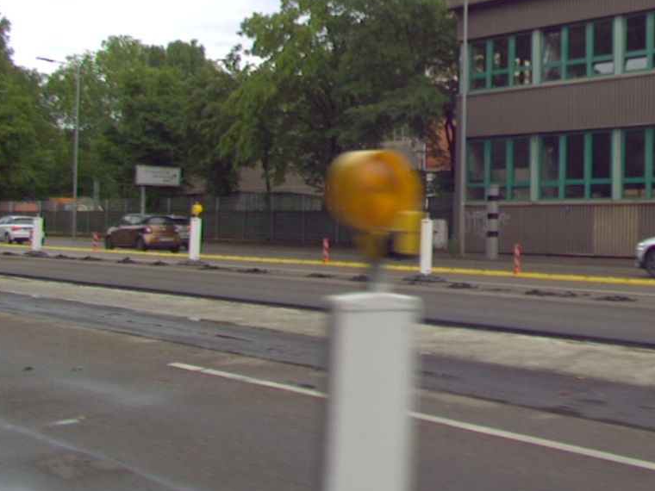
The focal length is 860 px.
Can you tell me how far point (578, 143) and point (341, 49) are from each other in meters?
10.9

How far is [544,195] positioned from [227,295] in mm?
20254

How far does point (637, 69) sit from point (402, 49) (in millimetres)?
14867

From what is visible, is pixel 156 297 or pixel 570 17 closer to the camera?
pixel 156 297

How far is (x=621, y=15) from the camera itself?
28.5m

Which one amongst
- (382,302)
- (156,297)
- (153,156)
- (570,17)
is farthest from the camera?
(153,156)

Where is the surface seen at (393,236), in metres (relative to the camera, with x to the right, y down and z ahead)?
(2.94, -0.37, 37.52)

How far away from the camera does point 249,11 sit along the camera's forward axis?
146 ft

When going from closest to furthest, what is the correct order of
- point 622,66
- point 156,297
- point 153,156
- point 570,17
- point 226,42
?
point 156,297, point 622,66, point 570,17, point 226,42, point 153,156

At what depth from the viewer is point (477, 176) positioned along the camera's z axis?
33.6 meters

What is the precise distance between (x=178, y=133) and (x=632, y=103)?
31.2 m

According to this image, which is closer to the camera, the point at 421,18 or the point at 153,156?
the point at 421,18

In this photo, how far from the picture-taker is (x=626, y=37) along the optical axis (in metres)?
28.4

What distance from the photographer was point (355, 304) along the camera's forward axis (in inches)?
471

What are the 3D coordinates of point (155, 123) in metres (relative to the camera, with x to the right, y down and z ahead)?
(-9.48, -6.79, 50.96)

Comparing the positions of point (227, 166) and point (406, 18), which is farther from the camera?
point (227, 166)

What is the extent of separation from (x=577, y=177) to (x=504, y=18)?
22.2 ft

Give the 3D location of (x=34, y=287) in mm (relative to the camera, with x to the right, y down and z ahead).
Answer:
(-4504, 615, 14585)

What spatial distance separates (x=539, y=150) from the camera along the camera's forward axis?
1233 inches

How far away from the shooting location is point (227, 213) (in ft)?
156

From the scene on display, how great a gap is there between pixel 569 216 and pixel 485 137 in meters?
6.13

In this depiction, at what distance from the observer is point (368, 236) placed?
3862cm

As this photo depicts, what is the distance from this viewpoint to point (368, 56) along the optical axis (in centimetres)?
3668
